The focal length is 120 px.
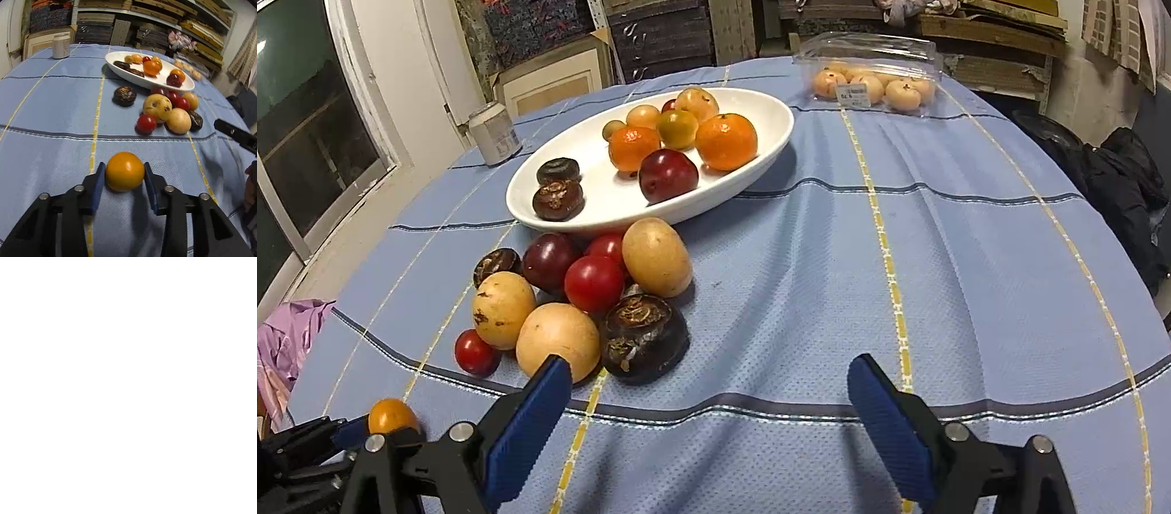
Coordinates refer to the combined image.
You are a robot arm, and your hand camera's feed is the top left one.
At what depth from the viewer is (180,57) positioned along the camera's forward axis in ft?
1.46

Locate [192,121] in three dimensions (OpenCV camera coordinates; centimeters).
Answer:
(11.8, -1.3, 20.1)

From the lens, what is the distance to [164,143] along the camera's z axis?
0.17 m

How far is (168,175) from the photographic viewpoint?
0.462ft

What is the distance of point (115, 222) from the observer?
0.302 ft

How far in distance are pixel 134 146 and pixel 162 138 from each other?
0.05 m

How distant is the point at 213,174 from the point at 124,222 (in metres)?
0.16

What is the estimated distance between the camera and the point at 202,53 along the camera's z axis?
106.6 cm

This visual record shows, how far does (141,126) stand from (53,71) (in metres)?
0.28

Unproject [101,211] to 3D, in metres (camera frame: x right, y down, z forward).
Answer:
(-0.026, 0.082, 0.097)

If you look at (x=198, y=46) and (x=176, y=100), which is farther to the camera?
(x=198, y=46)

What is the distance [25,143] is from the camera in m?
0.12

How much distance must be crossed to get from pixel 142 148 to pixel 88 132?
76 mm

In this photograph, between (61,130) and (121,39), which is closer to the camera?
(61,130)

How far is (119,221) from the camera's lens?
94 millimetres

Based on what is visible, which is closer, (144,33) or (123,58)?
(123,58)

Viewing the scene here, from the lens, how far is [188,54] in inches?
43.20
